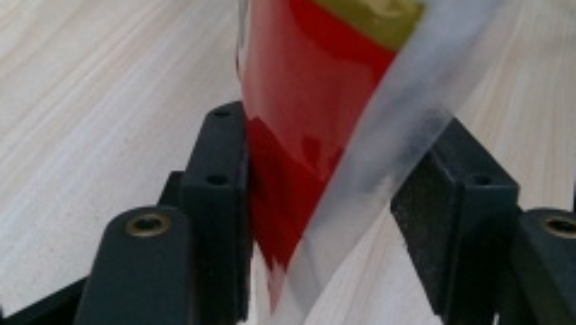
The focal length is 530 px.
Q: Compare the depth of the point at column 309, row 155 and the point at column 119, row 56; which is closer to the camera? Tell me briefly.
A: Closer: the point at column 309, row 155
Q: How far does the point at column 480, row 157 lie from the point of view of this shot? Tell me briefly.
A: About 8.8 centimetres from the camera.
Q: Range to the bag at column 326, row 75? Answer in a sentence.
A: Its depth is about 7.3 centimetres.
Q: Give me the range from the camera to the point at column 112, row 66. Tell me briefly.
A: Approximately 23.6 centimetres.
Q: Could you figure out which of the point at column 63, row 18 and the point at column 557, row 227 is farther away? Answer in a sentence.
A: The point at column 63, row 18 is farther.
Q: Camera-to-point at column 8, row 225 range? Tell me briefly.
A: Somewhere near 18.7 centimetres.
